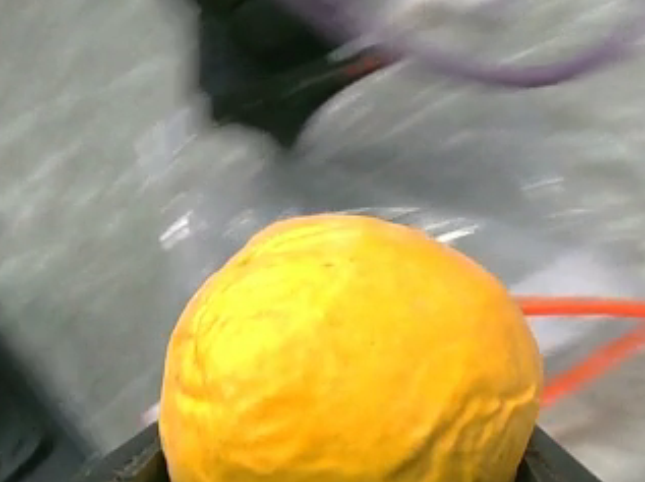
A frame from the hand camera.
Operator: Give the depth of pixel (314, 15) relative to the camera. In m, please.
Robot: Roughly 0.365 m.
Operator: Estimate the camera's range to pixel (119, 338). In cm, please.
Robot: Looks like 46.7 cm.
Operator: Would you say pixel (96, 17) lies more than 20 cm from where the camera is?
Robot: Yes
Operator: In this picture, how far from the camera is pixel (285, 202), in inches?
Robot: It's roughly 18.8 in from the lens.
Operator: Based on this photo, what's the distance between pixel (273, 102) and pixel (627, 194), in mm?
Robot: Around 190 mm, point to point.
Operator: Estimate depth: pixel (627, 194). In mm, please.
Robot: 418 mm, roughly.
